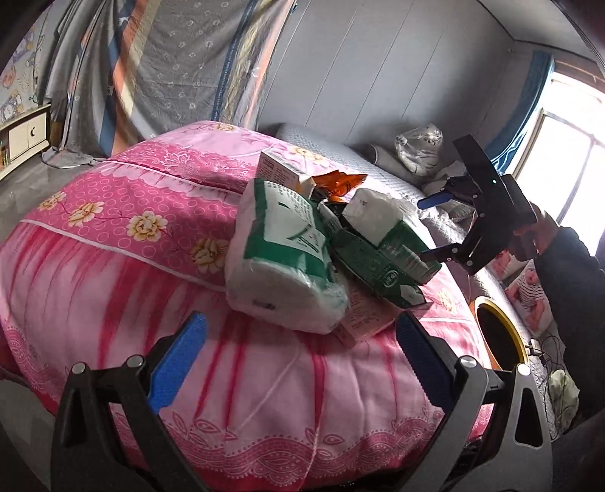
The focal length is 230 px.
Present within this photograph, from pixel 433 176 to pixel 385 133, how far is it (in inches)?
24.29

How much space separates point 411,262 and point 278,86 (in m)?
1.92

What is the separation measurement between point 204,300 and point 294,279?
8.9 cm

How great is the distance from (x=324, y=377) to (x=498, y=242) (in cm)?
21.7

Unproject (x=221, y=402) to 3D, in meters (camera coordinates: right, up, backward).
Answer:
(-0.051, -0.097, -0.115)

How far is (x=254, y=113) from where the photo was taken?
138.6cm

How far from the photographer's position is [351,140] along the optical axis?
6.405 ft

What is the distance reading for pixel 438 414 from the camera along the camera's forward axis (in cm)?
15.0

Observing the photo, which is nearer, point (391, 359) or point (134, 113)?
point (391, 359)

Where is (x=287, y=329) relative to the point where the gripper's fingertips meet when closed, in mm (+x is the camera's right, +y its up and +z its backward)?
(-12, -32, -46)

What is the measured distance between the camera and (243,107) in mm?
1252

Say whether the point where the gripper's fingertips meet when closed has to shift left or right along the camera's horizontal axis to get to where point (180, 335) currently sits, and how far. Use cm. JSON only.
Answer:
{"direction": "left", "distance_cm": 5.2}

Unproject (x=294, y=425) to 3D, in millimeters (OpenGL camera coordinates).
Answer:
(-5, -115, -116)

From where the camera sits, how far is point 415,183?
1881 mm

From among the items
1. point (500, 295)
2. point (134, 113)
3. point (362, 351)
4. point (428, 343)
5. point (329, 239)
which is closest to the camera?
point (428, 343)

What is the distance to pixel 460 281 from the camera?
90.5 cm

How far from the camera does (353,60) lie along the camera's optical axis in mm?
1471

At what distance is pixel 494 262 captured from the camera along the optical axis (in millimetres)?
1039

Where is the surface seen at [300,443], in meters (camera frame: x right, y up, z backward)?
(-0.001, -0.124, -0.107)

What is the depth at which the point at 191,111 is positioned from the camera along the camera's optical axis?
46.86 inches

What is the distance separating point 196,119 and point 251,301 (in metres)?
1.53

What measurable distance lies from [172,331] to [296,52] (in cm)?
207.2

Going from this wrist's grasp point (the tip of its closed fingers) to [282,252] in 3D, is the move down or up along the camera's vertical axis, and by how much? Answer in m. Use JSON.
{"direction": "up", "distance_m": 0.031}

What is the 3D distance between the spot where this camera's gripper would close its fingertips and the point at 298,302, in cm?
0.6

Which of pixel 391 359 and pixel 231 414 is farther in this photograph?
pixel 391 359

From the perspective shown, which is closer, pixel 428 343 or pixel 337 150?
pixel 428 343

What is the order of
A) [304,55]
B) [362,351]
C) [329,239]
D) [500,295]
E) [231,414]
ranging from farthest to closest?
1. [304,55]
2. [500,295]
3. [329,239]
4. [362,351]
5. [231,414]
